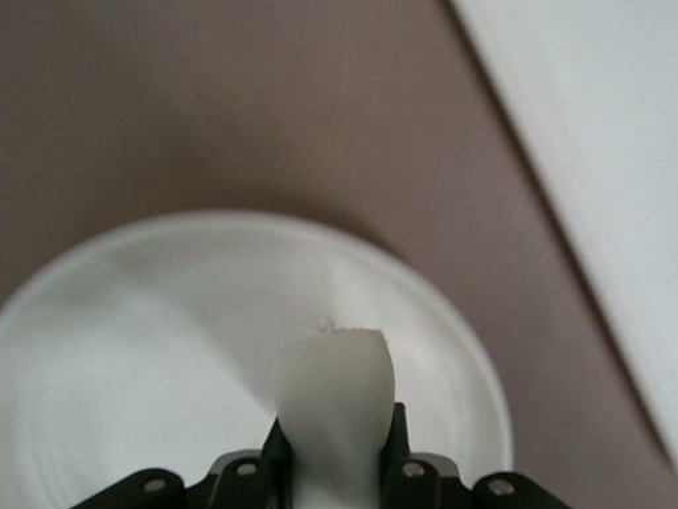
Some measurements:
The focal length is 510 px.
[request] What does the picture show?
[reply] A black gripper holds a pale, blunt-ended object over a round white dish on a brown surface, with a white area at the right.
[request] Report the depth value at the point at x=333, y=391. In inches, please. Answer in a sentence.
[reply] The point at x=333, y=391 appears at a camera distance of 5.1 in.
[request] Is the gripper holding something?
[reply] Yes, a pale white object is held between its jaws.
